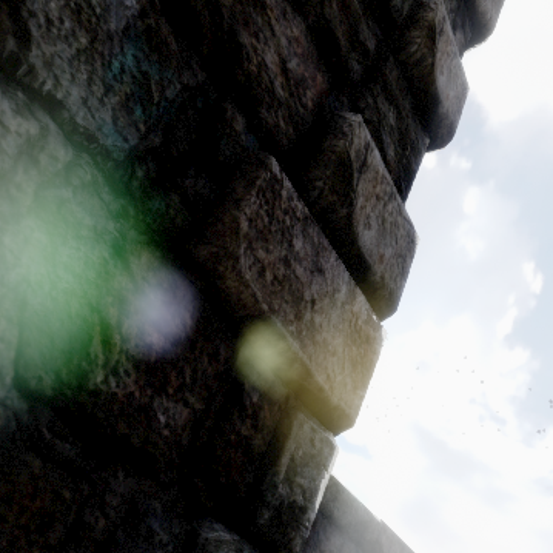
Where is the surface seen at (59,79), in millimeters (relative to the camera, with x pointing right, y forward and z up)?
(-383, 873, 342)

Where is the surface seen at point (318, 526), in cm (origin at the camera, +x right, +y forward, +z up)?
(27, 308, -163)

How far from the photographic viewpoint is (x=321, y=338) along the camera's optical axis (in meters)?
1.29

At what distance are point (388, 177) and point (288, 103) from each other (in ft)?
1.45

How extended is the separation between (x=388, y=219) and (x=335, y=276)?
0.37 meters

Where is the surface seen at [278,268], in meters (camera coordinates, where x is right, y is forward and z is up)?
(0.00, 1.18, 0.01)

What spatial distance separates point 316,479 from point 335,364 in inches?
12.0

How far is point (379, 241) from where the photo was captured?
157 centimetres

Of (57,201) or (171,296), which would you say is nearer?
(57,201)

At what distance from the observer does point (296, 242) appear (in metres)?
1.24

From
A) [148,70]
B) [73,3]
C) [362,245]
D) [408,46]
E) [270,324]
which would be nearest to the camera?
[73,3]

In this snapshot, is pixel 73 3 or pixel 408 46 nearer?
pixel 73 3

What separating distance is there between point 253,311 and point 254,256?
0.12m

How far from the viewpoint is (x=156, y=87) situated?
1.04m

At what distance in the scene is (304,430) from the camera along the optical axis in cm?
122

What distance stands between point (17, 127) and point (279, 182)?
595 millimetres

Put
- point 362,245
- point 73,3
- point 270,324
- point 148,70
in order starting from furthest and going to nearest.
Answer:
point 362,245 → point 270,324 → point 148,70 → point 73,3

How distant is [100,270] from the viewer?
884mm

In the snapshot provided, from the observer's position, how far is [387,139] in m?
1.80

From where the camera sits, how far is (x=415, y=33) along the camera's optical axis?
1.92 meters

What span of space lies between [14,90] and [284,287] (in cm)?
68

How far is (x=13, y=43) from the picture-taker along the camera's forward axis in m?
0.82
